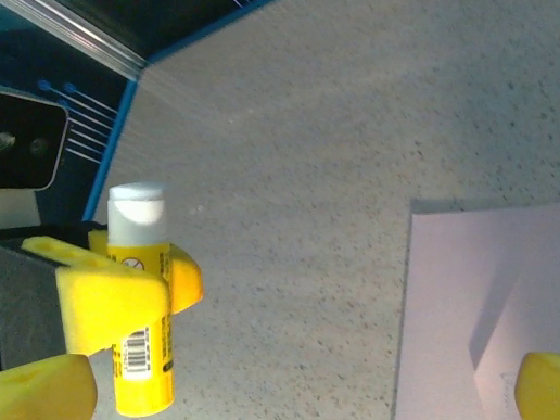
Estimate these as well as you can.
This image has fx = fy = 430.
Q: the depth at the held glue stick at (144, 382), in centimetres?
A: 17.5 cm
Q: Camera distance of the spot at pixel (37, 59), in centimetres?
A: 76.8 cm
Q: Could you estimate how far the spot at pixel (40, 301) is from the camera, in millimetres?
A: 153 mm
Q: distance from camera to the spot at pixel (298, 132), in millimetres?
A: 452 mm
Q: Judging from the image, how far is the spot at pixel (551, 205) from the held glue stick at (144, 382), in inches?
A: 10.0 in
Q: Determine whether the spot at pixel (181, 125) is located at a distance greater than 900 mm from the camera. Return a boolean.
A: false
